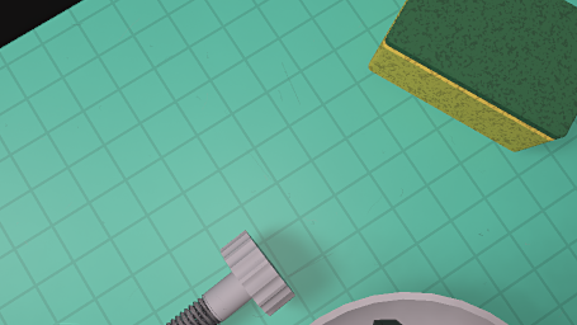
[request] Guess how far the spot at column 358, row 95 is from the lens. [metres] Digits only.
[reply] 0.241
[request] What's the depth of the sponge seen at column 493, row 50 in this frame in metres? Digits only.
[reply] 0.207
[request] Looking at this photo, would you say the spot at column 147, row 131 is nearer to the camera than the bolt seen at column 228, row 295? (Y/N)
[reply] N
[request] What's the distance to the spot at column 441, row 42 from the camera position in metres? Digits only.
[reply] 0.206
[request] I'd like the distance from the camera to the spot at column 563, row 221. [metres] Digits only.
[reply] 0.237
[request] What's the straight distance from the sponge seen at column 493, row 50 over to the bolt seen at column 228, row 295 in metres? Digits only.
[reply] 0.163
